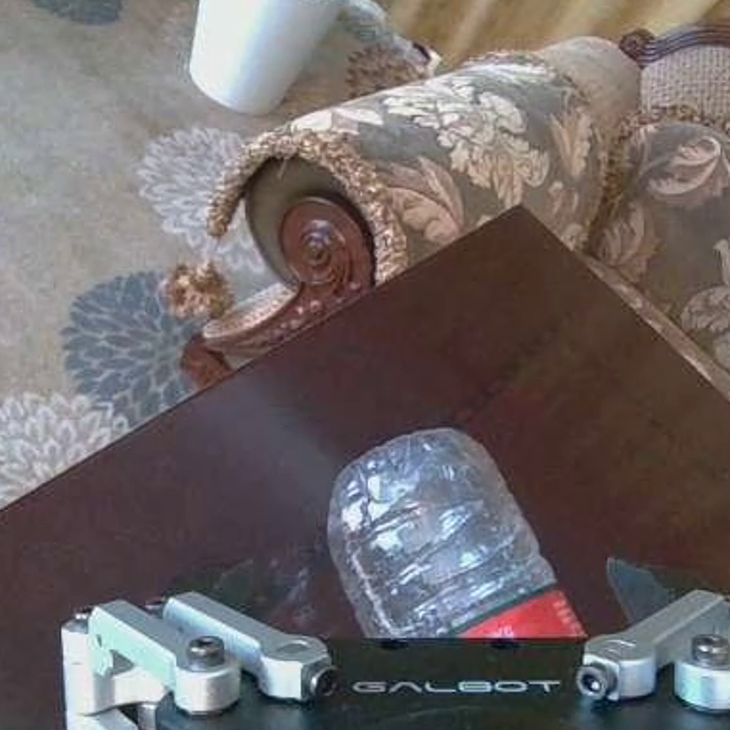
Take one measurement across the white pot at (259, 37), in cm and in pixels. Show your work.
True size ≈ 25.3 cm
Opposite edges: (199, 6), (305, 61)
Apparent size = sqrt((305 - 199)^2 + (61 - 6)^2) = 119 px
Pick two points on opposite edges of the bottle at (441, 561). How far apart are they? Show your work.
True size ≈ 6.0 cm
Opposite edges: (355, 606), (523, 519)
Apparent size = sqrt((523 - 355)^2 + (606 - 519)^2) = 189 px
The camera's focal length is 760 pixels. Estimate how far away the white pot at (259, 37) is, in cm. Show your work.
Depth = focal length * true size / apparent size = 760 * 25.3 / 119 = 161.6 cm
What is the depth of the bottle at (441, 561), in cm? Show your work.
Depth = focal length * true size / apparent size = 760 * 6.0 / 189 = 24.1 cm
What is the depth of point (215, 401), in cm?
29.4
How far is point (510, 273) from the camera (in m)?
0.432
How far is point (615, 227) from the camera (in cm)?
129.7
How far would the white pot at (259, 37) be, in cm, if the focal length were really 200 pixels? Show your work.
Depth = focal length * true size / apparent size = 200 * 25.3 / 119 = 42.5 cm
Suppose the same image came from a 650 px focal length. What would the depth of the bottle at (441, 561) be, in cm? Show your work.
Depth = focal length * true size / apparent size = 650 * 6.0 / 189 = 20.6 cm
